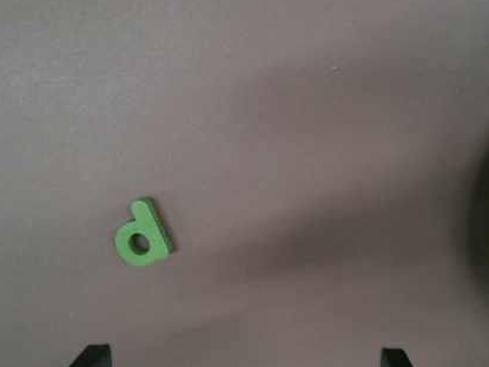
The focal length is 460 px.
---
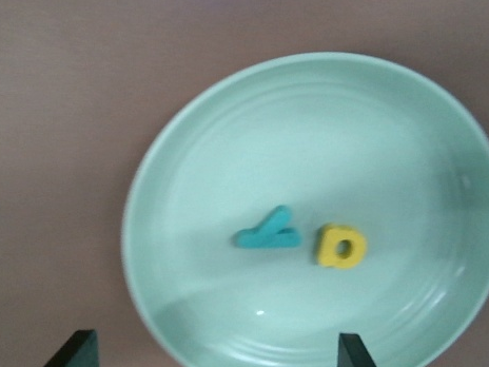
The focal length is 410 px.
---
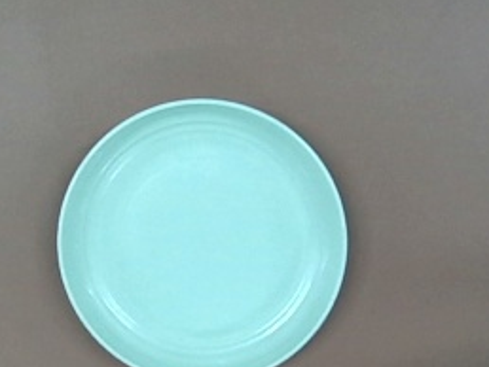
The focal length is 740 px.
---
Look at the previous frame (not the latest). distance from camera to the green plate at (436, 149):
21.1 cm
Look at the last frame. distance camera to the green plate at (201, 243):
52.3 cm
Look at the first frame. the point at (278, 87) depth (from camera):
21.7 cm
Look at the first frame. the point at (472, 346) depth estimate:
24.4 cm
